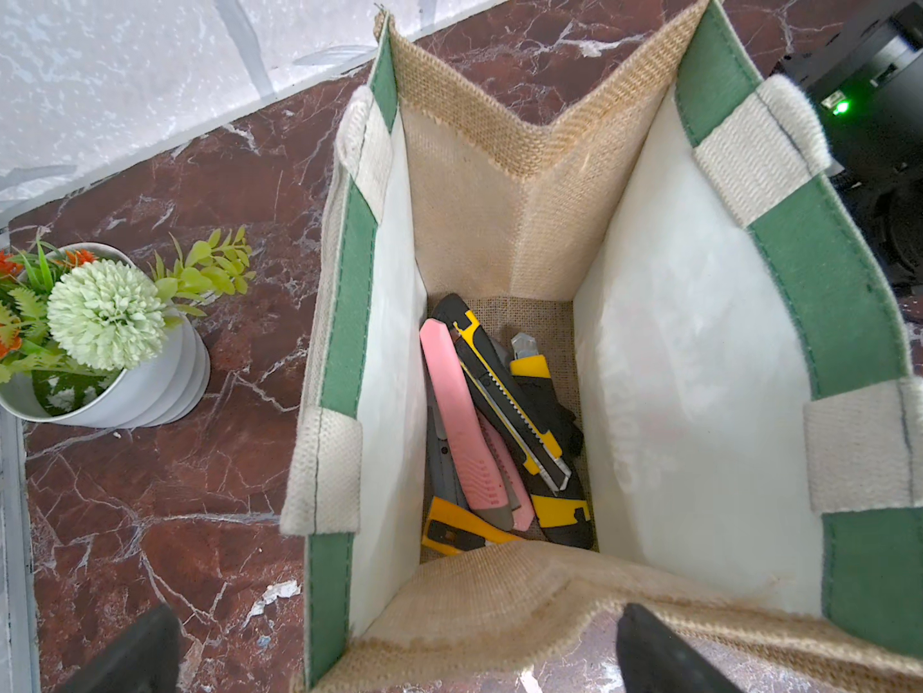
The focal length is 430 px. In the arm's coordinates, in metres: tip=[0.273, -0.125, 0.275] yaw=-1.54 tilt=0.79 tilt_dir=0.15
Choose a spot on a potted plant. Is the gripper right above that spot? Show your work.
Potted plant: at (101, 347)
Where the gripper would land: (439, 560)
Gap right in the image ≈ -0.193 m
Gap up in the image ≈ 0.118 m
Image right, in the arm's axes = (cos(yaw), sin(yaw)) = (cos(-1.54), sin(-1.54)) = (0.031, -1.000)
Image up, in the arm's axes = (-sin(yaw), cos(yaw)) = (1.000, 0.031)
Move = gap right * image right + gap up * image up = -0.193 * (0.031, -1.000) + 0.118 * (1.000, 0.031) = (0.112, 0.197) m
New position = tip + move = (0.273, -0.125) + (0.112, 0.197) = (0.385, 0.072) m
Distance to move = sqrt(0.112^2 + 0.197^2) = 0.227 m
Lined up (within 0.02 m)? 0.227 >= 0.02, so no
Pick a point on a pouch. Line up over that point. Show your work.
Pouch: at (856, 321)
Where the gripper would land: (439, 560)
Gap right in the image ≈ 0.153 m
Gap up in the image ≈ 0.083 m
Image right, in the arm's axes = (cos(yaw), sin(yaw)) = (cos(-1.54), sin(-1.54)) = (0.031, -1.000)
Image up, in the arm's axes = (-sin(yaw), cos(yaw)) = (1.000, 0.031)
Move = gap right * image right + gap up * image up = 0.153 * (0.031, -1.000) + 0.083 * (1.000, 0.031) = (0.088, -0.150) m
New position = tip + move = (0.273, -0.125) + (0.088, -0.150) = (0.361, -0.275) m
Distance to move = sqrt(0.088^2 + (-0.150)^2) = 0.174 m
Lined up to begin with (within 0.02 m)? 0.174 >= 0.02, so no
